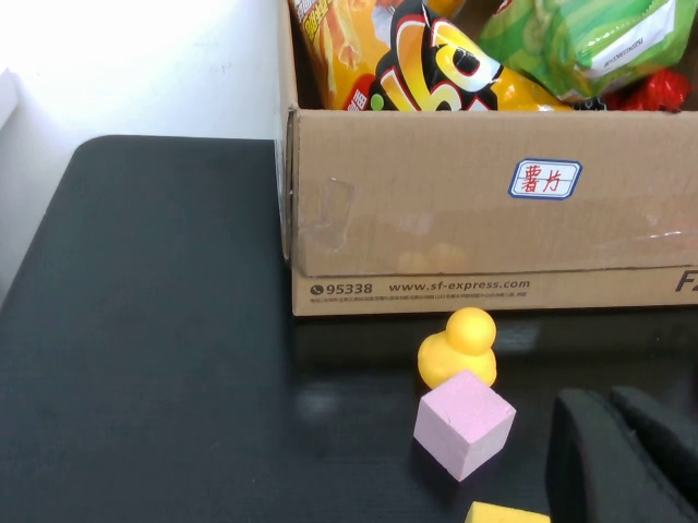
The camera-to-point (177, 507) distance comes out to 13.0in.
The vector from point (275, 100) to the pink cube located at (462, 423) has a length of 14.2in.
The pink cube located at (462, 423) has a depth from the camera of 13.5in.
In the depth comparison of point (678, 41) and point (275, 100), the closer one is point (678, 41).
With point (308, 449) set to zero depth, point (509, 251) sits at 2.3in.
